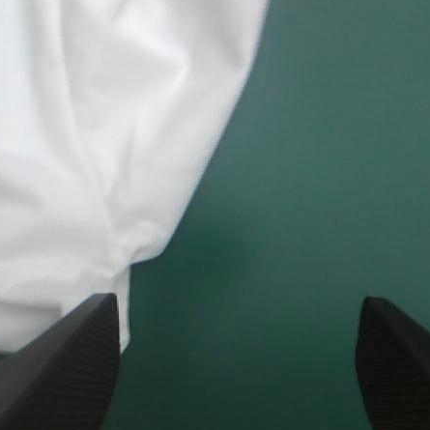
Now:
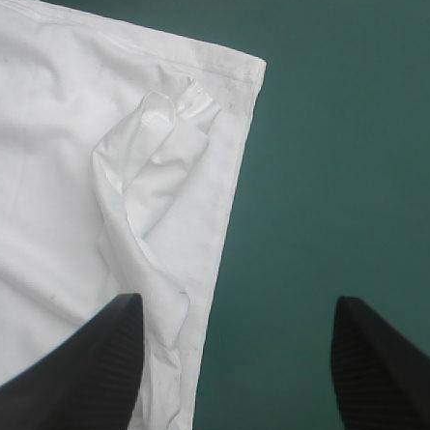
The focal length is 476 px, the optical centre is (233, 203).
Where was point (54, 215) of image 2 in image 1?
out of view
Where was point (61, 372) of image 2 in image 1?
on the gripper
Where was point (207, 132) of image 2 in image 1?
out of view
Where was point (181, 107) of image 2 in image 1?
out of view
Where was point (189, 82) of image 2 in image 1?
out of view
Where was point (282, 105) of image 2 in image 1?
out of view
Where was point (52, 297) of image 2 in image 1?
out of view
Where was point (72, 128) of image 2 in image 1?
out of view
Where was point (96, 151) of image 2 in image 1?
out of view
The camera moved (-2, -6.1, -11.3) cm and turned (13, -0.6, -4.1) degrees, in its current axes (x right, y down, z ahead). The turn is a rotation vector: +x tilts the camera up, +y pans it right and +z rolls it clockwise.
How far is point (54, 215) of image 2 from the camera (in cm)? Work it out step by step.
Match in image 1: out of view, so can't triangulate
Estimated depth ~ 34.4 cm
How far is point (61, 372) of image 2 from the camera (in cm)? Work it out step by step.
Match in image 1: it moves with the camera, so can't triangulate
Estimated depth ~ 8.2 cm
